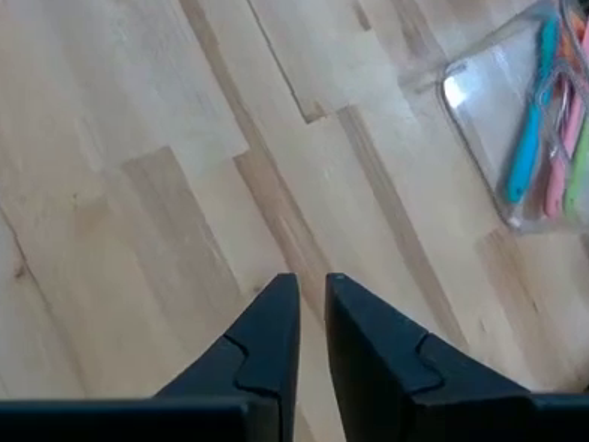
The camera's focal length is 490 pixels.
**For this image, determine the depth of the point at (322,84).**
It's about 318 mm away.

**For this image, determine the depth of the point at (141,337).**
It's about 240 mm away.

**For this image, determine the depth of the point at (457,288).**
It's about 346 mm away.

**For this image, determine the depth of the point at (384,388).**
It's about 72 mm away.

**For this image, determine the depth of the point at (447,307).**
It's about 339 mm away.

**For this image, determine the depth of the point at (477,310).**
It's about 352 mm away.

